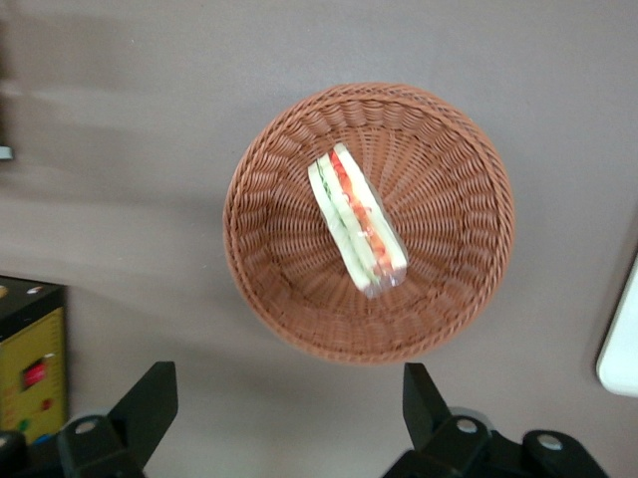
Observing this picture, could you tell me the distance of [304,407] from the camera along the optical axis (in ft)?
1.68

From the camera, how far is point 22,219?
45.7cm

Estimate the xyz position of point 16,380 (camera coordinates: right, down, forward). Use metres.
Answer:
(-0.324, 0.145, 0.409)

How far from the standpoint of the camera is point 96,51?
1.337 feet

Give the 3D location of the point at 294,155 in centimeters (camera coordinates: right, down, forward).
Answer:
(-2.9, -9.5, 41.7)

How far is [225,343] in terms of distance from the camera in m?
0.49

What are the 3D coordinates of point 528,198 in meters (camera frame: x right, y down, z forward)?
(0.233, -0.051, 0.433)

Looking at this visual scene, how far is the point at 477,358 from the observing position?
485 mm

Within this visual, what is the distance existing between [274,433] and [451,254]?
1.100 ft

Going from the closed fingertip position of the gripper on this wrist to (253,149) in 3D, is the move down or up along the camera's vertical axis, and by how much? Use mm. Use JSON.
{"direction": "up", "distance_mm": 144}

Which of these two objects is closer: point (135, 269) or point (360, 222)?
point (360, 222)

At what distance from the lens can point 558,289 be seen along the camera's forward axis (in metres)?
0.46

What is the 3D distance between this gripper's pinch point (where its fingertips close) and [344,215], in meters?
0.21

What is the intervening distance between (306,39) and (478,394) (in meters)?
0.47

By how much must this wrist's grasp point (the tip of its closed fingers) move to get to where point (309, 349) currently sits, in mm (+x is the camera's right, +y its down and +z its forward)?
(-1, 63, 264)

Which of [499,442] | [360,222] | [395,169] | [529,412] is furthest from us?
[529,412]

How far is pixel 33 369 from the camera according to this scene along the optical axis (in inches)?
16.99

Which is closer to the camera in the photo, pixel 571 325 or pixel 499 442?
pixel 499 442

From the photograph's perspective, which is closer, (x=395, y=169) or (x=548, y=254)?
(x=395, y=169)

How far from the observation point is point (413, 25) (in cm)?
39.2

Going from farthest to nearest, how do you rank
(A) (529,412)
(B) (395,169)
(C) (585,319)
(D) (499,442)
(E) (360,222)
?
1. (A) (529,412)
2. (C) (585,319)
3. (B) (395,169)
4. (E) (360,222)
5. (D) (499,442)

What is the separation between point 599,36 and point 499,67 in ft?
0.33

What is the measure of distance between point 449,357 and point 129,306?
40.7 cm

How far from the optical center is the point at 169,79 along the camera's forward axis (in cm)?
41.2

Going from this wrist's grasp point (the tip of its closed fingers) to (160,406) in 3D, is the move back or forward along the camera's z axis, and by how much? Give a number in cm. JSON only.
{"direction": "back", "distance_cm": 3.0}

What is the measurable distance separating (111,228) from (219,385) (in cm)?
24.1

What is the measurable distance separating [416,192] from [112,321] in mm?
404
